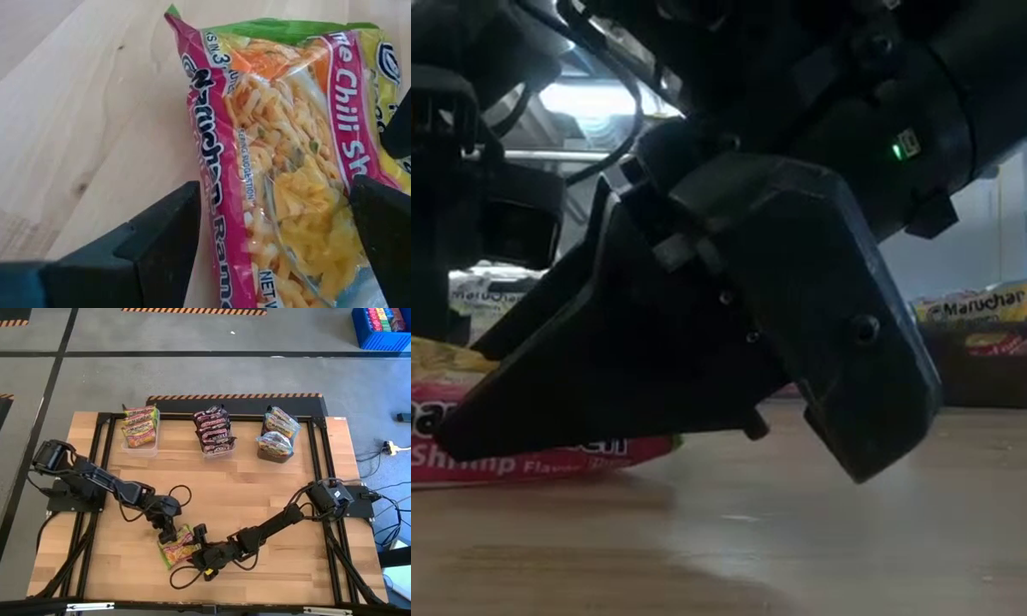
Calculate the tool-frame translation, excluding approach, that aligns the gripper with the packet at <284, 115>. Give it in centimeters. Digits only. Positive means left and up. (-0.4, +2.6)
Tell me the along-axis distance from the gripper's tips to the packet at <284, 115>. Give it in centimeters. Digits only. 1.2
